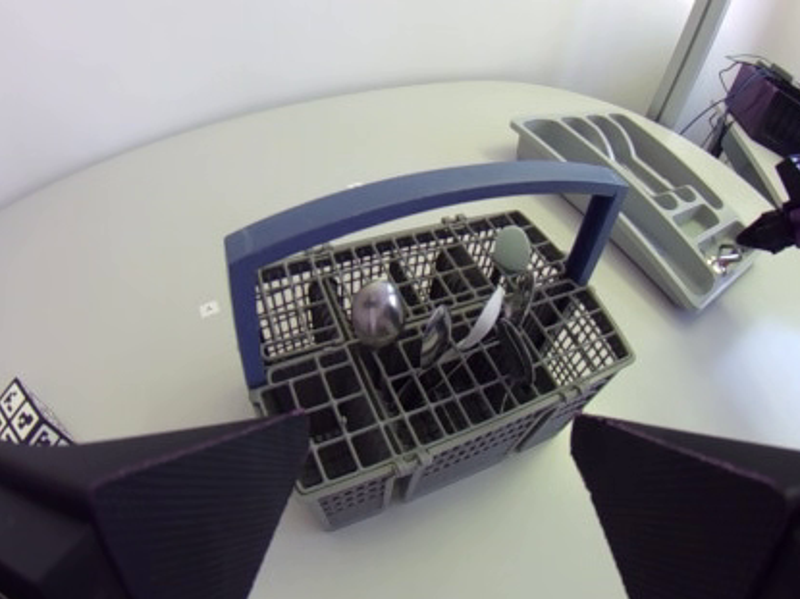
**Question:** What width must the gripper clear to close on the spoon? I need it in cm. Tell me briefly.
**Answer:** Somewhere near 2.7 cm.

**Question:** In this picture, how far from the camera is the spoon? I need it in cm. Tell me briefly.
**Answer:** The spoon sits about 21.7 cm away.

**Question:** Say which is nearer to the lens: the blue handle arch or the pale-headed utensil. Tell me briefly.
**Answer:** The blue handle arch is closer to the camera.

